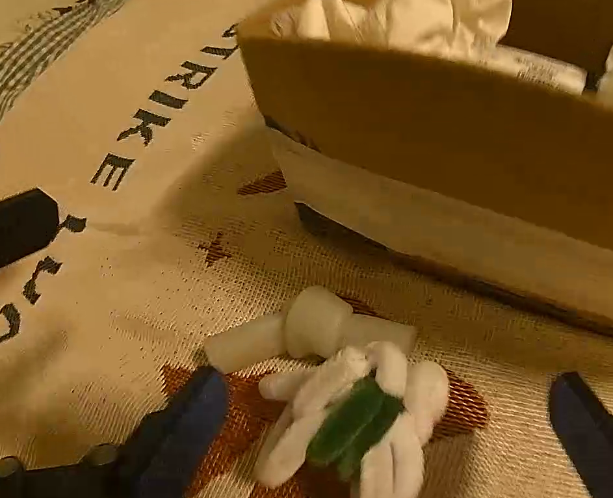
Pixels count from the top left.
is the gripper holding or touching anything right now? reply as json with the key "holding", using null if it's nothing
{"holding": null}
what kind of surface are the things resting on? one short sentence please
they're on a beige woven cloth with dark lettering and reddish-brown star shapes.
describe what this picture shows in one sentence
dark gripper fingers are spread over a patterned beige cloth, with a fuzzy white and green item and a pale bow-shaped object in front of an open cardboard box.
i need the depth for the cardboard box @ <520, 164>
Around 3.7 inches.
